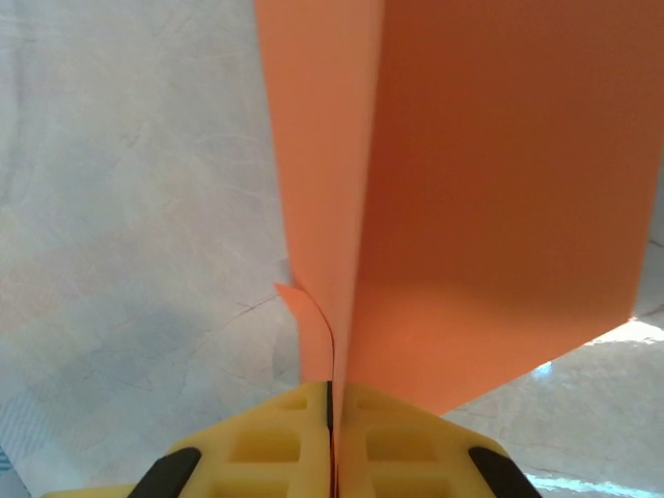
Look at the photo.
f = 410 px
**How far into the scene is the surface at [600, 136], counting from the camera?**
3.2 inches, roughly.

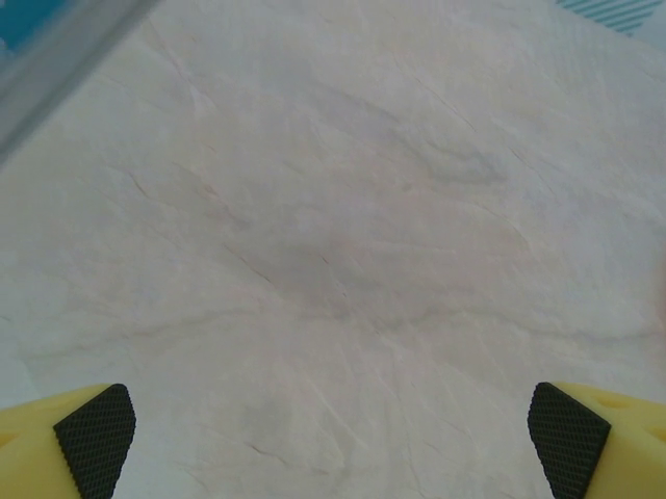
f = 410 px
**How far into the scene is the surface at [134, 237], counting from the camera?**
10.5 inches, roughly.

